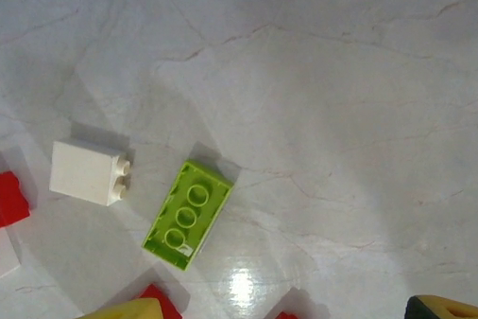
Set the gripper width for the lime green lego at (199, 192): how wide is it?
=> 3.2 cm
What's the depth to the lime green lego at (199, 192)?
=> 22.2 cm
